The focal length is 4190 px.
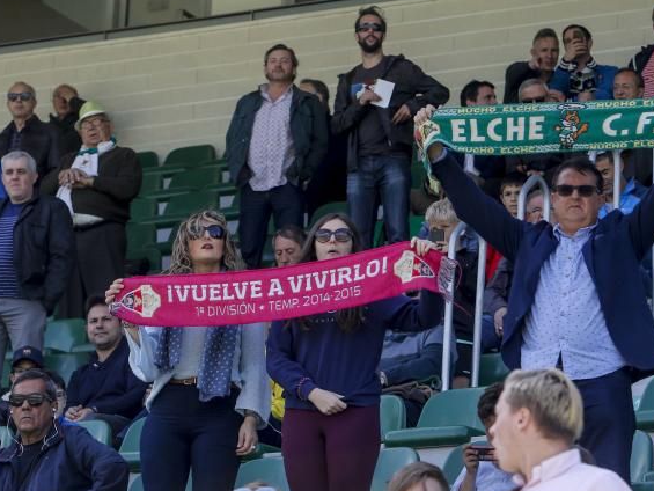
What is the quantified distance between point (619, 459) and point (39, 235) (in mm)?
9410

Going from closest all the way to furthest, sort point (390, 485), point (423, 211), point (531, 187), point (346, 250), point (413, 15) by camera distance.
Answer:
1. point (390, 485)
2. point (346, 250)
3. point (531, 187)
4. point (423, 211)
5. point (413, 15)

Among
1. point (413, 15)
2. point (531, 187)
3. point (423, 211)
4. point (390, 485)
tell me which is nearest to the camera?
point (390, 485)

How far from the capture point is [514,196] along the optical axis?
796 inches

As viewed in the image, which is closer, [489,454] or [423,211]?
[489,454]

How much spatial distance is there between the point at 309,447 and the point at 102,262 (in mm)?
9489

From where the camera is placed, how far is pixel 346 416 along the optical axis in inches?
579

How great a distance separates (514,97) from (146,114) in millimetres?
6537

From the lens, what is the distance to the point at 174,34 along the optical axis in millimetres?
30548

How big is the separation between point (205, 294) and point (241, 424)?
67 cm

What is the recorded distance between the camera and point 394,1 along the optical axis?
1141 inches

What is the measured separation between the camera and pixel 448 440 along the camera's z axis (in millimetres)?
17024

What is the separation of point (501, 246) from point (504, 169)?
807 centimetres

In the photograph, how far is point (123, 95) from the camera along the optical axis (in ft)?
100

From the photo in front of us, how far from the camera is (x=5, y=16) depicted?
32.4m

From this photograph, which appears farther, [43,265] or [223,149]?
[223,149]

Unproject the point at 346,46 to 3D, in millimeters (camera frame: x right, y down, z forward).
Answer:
(136, -1373, 28993)

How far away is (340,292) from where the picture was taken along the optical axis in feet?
50.2

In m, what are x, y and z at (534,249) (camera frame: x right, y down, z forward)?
(0.70, 0.01, 14.13)

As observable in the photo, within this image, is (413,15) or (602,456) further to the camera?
(413,15)

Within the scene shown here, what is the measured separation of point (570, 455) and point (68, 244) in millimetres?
13743

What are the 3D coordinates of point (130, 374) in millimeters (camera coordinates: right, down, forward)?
(-941, 617, 20046)

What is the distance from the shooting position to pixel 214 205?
26824 mm
